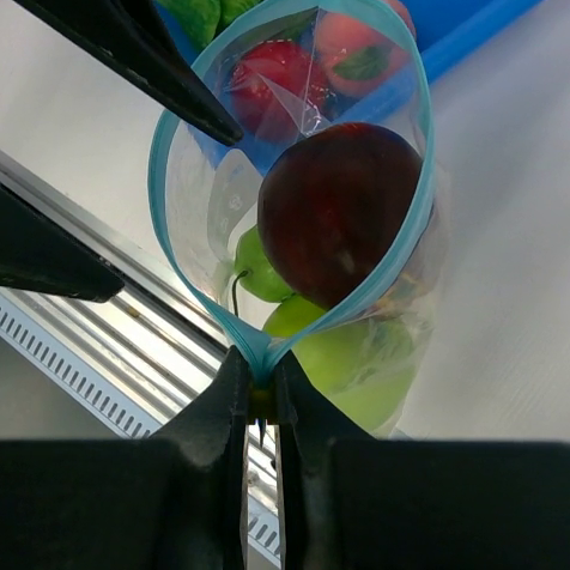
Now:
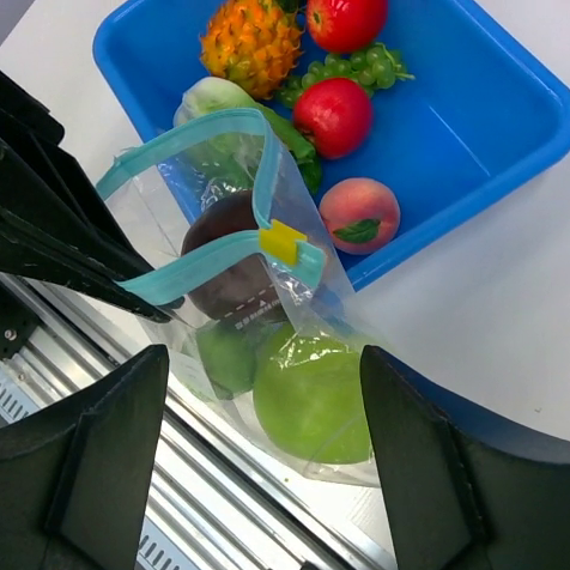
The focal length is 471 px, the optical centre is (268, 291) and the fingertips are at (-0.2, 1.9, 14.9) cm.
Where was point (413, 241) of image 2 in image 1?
[432, 62]
